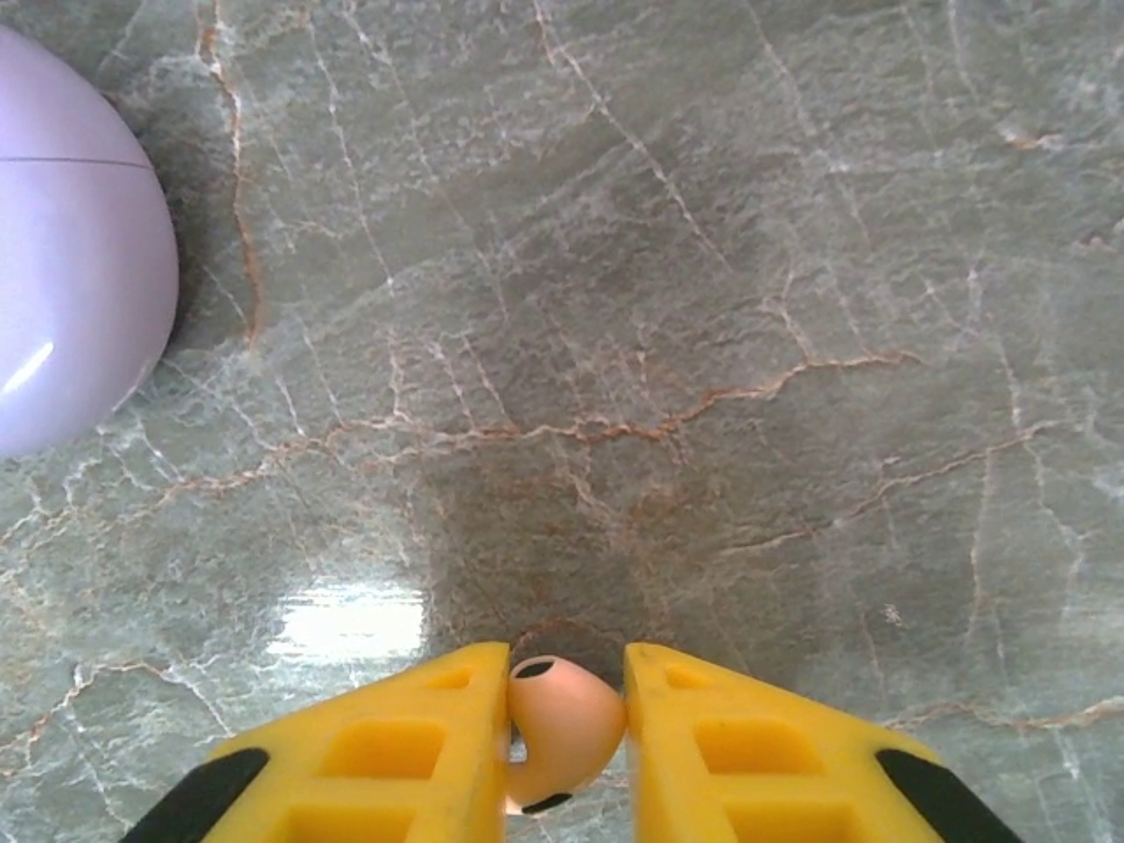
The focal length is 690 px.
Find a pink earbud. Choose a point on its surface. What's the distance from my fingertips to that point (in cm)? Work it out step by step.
Where the fingertips would meet: pixel (571, 673), depth ≈ 9.3 cm
Pink earbud: pixel (566, 724), depth ≈ 8.5 cm
Forward = object depth - fingertip depth = 8.5 - 9.3 = -0.8 cm
Right of the fingertips ≈ -0.1 cm
Down from the fingertips ≈ 0.3 cm
Straight-line distance = √(forward² + right² + down²) = √((-0.8)² + (-0.1)² + 0.3²) = 0.9 cm
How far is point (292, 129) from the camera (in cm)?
8.1
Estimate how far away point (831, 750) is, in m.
0.063
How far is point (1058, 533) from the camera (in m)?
0.086
